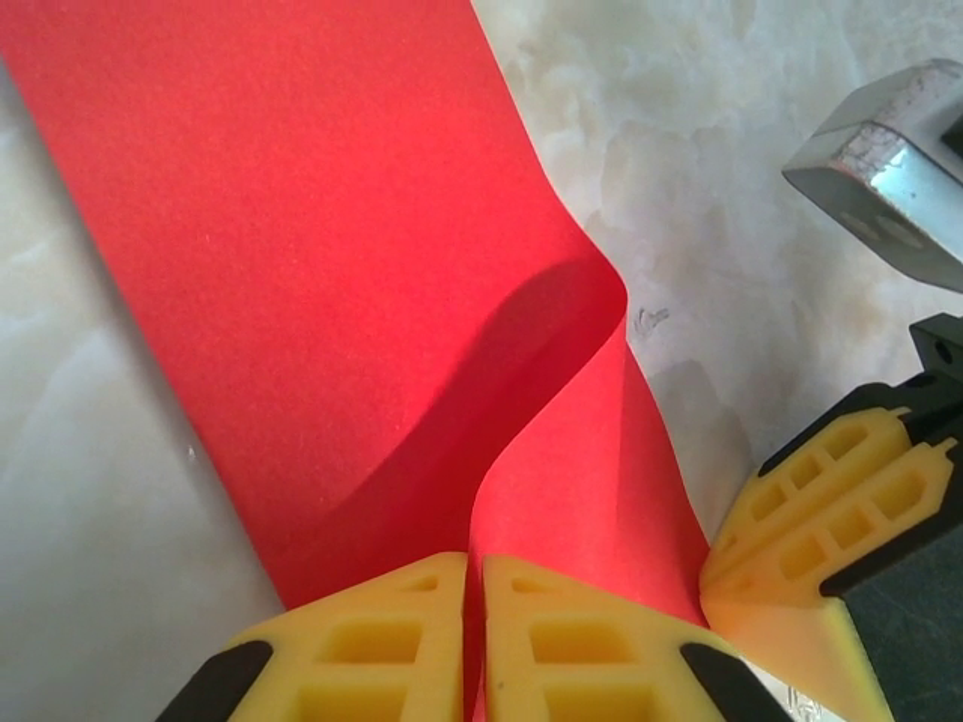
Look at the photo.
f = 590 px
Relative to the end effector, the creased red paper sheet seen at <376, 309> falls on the left.
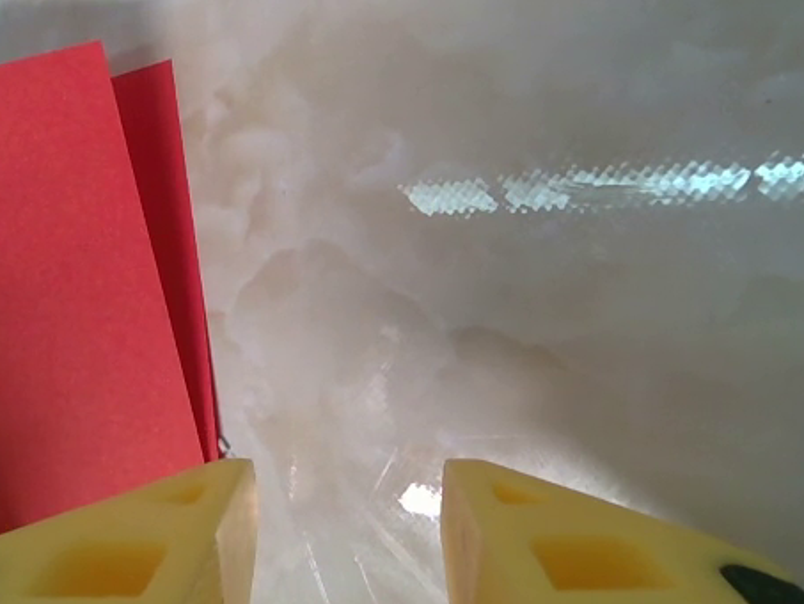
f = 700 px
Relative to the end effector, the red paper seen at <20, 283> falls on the left.
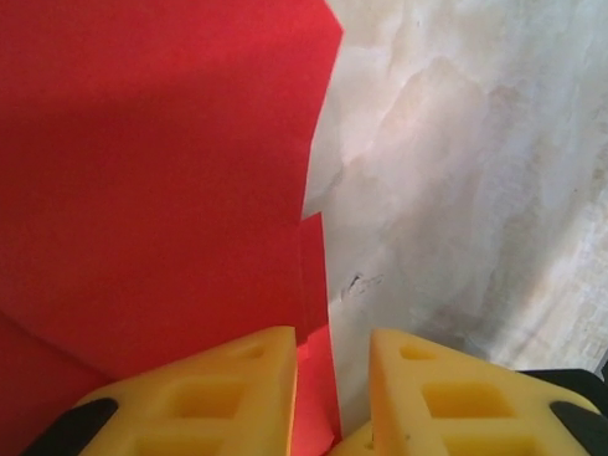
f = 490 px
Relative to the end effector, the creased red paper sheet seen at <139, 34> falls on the left.
